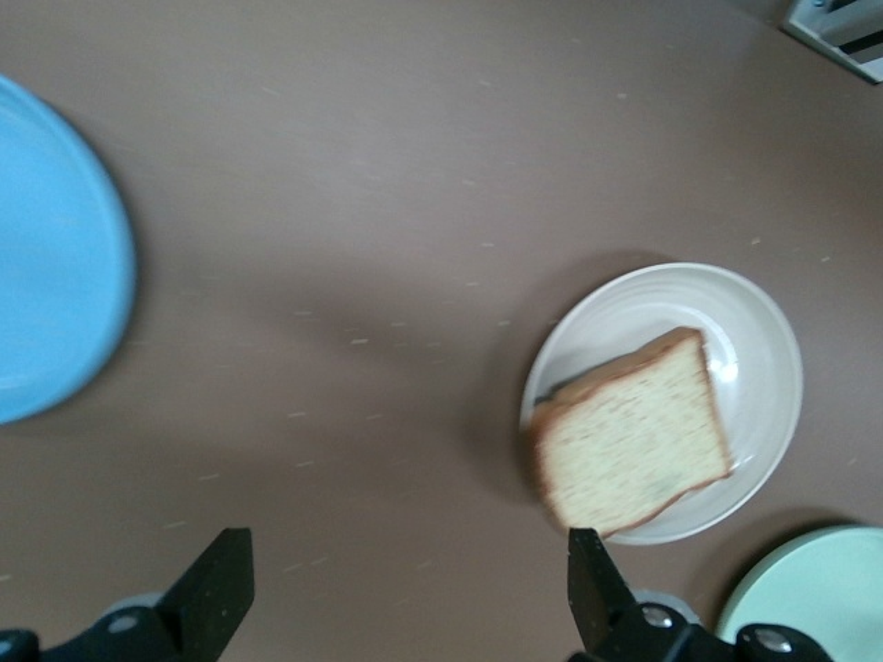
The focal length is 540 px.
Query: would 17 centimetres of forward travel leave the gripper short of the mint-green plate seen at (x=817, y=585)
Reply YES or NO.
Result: YES.
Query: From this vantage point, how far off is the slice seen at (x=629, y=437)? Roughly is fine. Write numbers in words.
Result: Thirty-five centimetres.
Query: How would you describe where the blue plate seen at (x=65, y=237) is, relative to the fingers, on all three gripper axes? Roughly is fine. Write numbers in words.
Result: Left by twenty-one centimetres, up by eleven centimetres, forward by fifteen centimetres.
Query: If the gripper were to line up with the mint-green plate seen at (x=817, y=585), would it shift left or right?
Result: Right.
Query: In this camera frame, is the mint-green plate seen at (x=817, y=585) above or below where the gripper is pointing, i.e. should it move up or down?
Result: Down.
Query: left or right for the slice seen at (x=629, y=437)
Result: Right.
